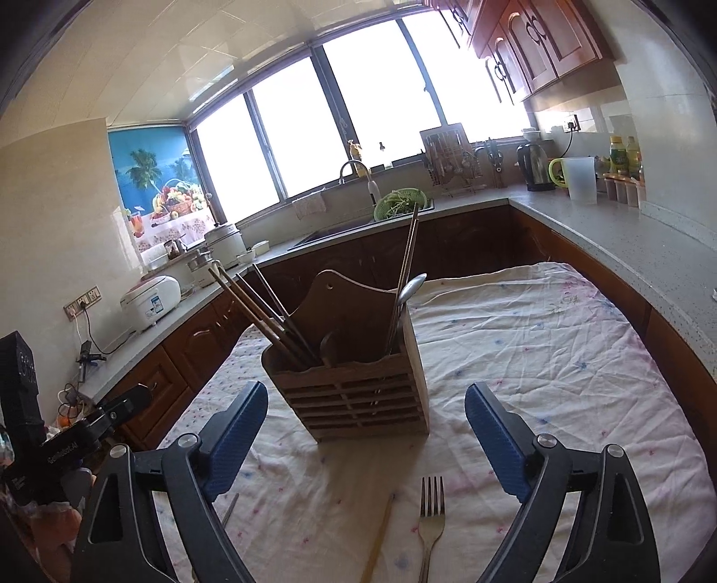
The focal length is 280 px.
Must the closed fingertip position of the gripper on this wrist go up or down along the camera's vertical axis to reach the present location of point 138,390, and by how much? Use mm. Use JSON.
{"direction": "down", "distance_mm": 23}

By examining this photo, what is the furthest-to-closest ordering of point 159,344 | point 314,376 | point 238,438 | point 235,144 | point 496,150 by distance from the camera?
point 235,144 > point 496,150 > point 159,344 > point 314,376 > point 238,438

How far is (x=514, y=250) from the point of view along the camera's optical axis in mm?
1136

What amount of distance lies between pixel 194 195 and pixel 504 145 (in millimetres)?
2383

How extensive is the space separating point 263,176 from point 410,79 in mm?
1378

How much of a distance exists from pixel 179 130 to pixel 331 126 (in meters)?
1.468

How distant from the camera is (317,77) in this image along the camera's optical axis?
151.0cm

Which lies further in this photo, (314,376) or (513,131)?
(513,131)

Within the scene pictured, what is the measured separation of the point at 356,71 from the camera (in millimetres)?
1453

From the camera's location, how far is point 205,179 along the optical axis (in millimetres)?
2012

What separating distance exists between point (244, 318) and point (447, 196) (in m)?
1.329

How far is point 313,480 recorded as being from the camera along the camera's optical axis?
10.36 inches

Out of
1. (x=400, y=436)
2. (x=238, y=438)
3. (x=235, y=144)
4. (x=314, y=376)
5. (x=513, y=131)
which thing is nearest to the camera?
(x=238, y=438)

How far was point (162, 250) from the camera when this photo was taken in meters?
1.503

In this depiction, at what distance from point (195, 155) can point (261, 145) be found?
2.413 ft

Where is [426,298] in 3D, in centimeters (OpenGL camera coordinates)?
(12.2, 1.7, -53.5)

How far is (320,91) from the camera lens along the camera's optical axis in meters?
1.576

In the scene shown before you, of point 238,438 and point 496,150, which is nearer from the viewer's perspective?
point 238,438

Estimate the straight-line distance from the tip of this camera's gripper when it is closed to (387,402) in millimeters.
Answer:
150

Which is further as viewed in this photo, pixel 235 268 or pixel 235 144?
pixel 235 144

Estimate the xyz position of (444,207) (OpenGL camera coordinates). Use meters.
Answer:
(0.371, 0.466, -1.188)

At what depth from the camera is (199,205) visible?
6.492 ft

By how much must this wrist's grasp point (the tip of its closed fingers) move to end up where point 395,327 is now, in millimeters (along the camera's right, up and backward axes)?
(30, 17, -141)

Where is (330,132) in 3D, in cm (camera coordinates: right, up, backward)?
(-25.0, 129.0, -173.0)

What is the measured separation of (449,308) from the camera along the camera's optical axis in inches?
19.44

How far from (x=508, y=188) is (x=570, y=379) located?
1.327 m

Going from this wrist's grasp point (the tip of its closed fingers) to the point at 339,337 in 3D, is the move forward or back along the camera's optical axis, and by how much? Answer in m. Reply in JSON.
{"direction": "forward", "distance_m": 0.160}
